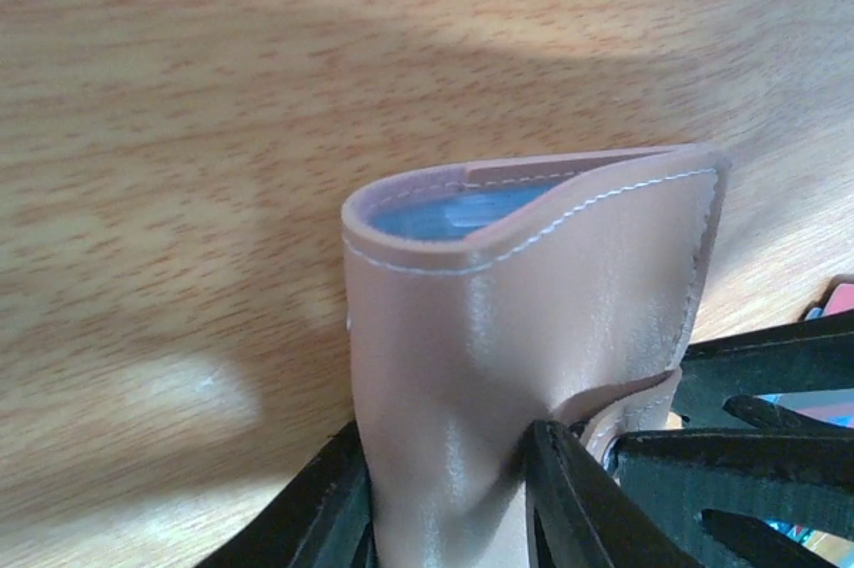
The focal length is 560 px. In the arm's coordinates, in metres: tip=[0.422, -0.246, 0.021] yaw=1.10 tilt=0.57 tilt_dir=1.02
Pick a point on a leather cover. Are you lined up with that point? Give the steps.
Leather cover: at (550, 314)
Going straight down, the gripper lands at: (453, 449)
Error right in the image ≈ 0.011 m
Error up in the image ≈ 0.028 m
Image right, in the arm's axes = (cos(yaw), sin(yaw)) = (cos(1.10), sin(1.10)) = (0.454, 0.891)
Image up, in the arm's axes = (-sin(yaw), cos(yaw)) = (-0.891, 0.454)
Move = error right · image right + error up · image up = 0.011 · (0.454, 0.891) + 0.028 · (-0.891, 0.454) = (-0.020, 0.023) m
New position = tip + move = (0.422, -0.246) + (-0.020, 0.023) = (0.402, -0.223) m
Distance to move = √((-0.020)² + 0.023²) = 0.030 m
Lined up (within 0.02 m)? 0.030 ≥ 0.02, so no
